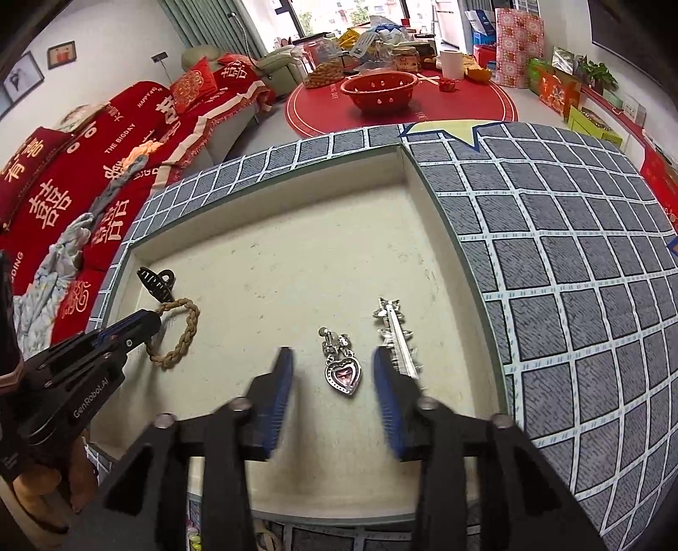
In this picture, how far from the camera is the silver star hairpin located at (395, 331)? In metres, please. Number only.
0.132
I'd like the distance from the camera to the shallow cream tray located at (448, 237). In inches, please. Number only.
4.8
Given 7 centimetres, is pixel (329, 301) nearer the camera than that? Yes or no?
No
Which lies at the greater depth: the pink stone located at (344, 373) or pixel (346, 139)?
pixel (346, 139)
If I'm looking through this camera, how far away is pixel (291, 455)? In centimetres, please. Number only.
11.7
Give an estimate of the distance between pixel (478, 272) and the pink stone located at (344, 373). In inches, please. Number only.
3.8
